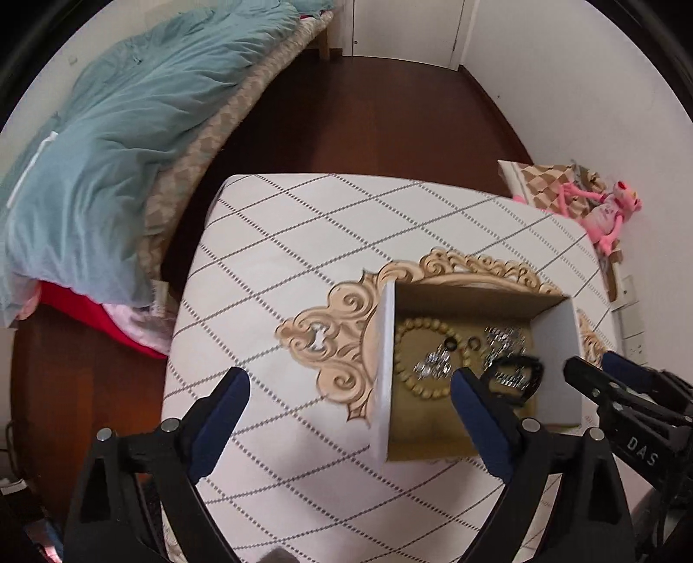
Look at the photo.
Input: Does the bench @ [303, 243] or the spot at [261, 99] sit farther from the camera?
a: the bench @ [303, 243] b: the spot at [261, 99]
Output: b
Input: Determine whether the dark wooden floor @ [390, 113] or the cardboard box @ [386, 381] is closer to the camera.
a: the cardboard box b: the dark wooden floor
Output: a
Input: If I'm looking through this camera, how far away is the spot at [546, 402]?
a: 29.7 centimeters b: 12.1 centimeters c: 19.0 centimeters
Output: c
